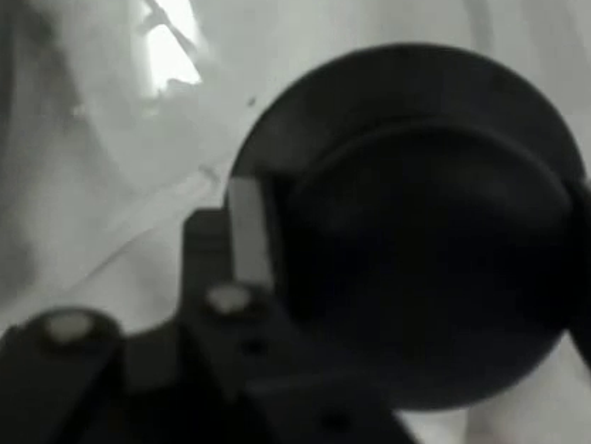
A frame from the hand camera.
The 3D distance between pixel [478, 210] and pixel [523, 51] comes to 9 inches.
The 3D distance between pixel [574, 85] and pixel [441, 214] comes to 9 inches.
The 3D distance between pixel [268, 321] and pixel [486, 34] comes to 10 inches.
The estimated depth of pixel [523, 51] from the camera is 14 inches.
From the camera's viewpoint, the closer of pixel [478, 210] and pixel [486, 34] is pixel [478, 210].
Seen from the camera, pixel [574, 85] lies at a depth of 15 inches.
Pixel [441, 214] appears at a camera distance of 6 inches.
